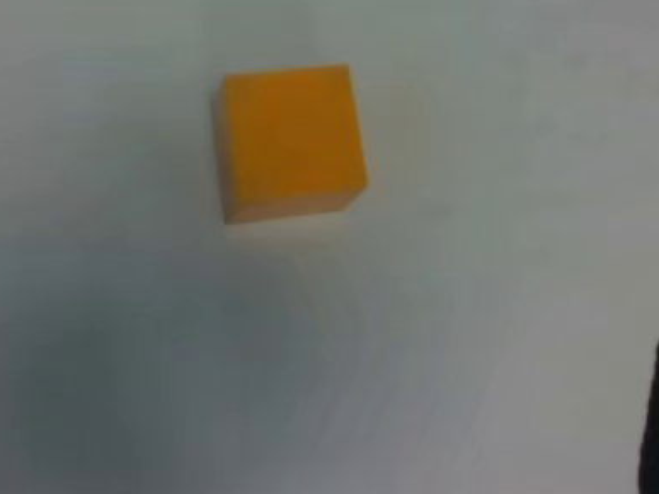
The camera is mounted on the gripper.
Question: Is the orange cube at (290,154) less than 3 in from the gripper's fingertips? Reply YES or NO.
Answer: NO

